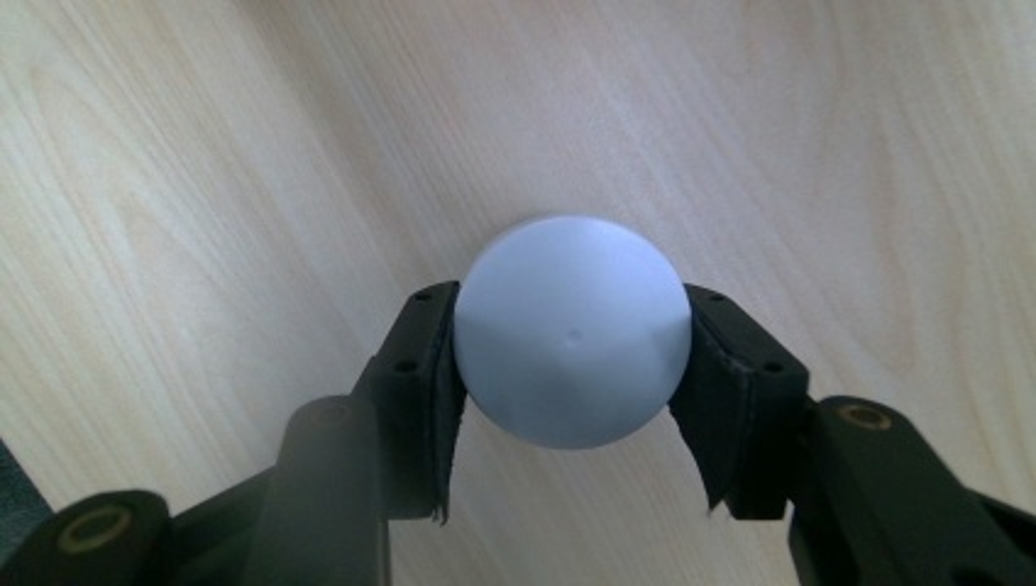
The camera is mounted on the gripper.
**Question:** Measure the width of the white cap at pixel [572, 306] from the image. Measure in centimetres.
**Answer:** 3.8 cm

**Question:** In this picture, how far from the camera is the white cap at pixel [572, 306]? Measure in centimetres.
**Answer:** 8.1 cm

